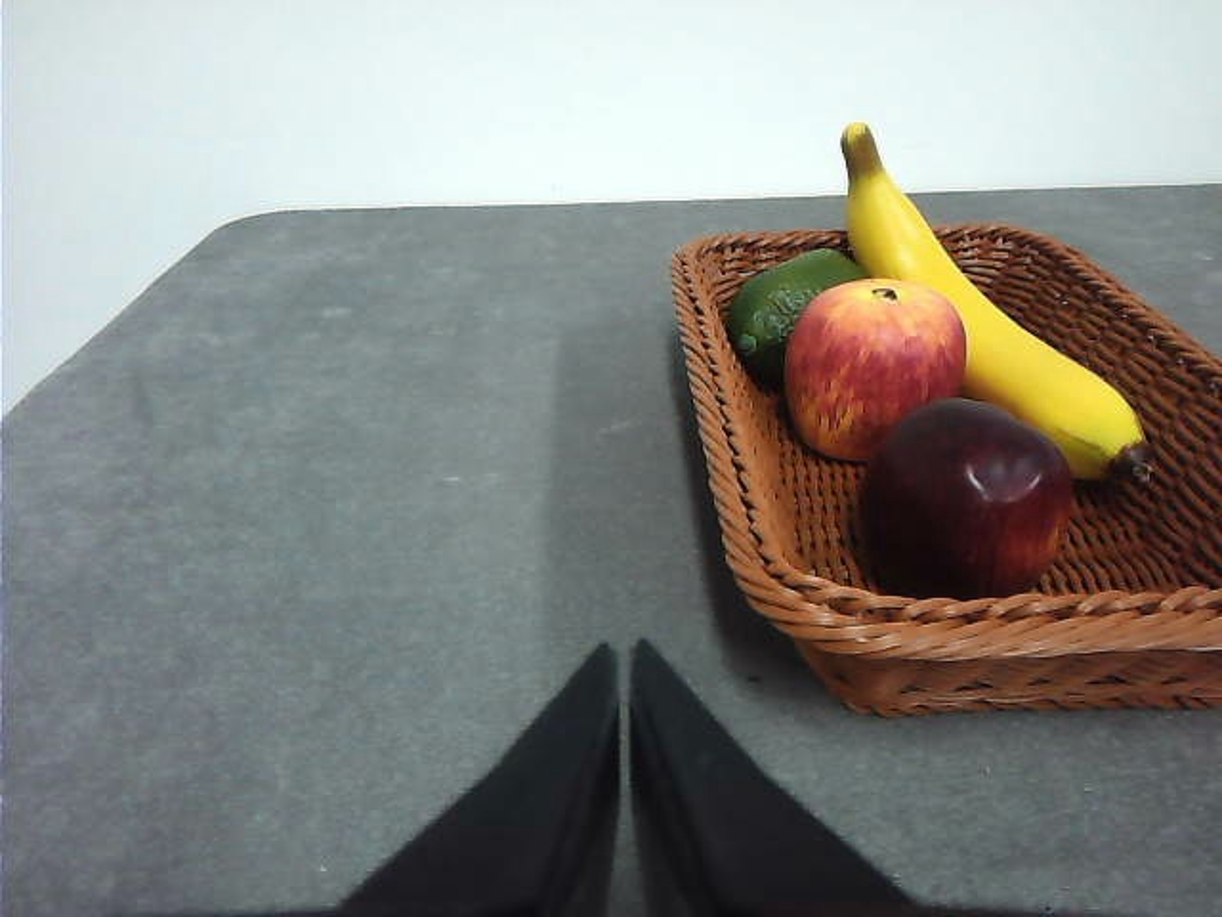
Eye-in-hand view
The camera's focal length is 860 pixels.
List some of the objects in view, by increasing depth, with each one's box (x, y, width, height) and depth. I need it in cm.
brown wicker basket: [672, 224, 550, 490]; 21.0 cm
red apple: [861, 397, 212, 201]; 25.8 cm
yellow banana: [842, 122, 307, 358]; 31.2 cm
red apple: [785, 279, 181, 181]; 32.1 cm
green avocado: [726, 248, 141, 142]; 38.5 cm

